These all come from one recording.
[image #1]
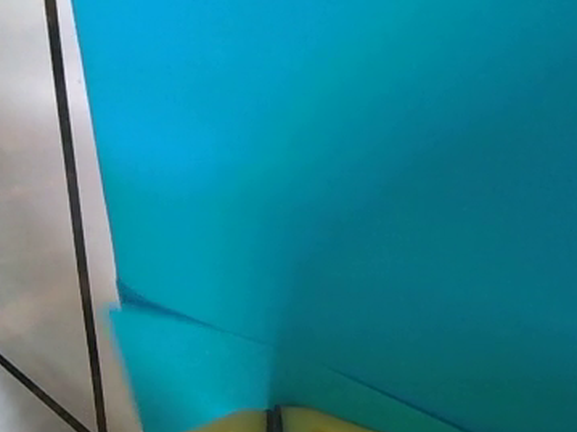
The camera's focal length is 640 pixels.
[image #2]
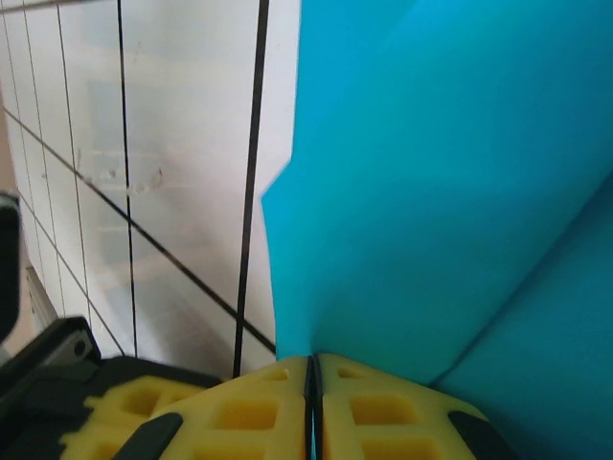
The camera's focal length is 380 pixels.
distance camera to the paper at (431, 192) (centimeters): 7
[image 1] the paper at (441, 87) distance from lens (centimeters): 6
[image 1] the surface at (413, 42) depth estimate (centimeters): 6
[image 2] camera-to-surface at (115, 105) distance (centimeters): 18
